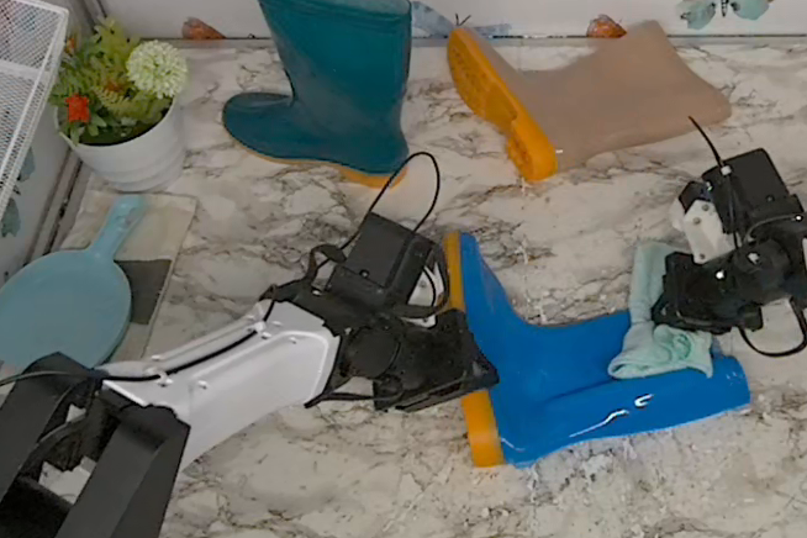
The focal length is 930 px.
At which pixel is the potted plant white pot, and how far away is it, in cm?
(147, 157), 102.0 cm
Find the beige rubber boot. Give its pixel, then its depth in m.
(641, 82), 1.181 m
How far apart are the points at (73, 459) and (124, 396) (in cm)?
5.1
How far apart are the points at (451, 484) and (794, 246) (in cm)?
40.0
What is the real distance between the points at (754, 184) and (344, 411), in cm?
45.2
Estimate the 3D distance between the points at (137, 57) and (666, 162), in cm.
60.8
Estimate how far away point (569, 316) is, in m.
0.98
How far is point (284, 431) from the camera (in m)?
0.90
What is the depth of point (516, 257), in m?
1.03
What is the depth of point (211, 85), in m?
1.19
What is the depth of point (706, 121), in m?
1.14
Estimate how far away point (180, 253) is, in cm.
102.7
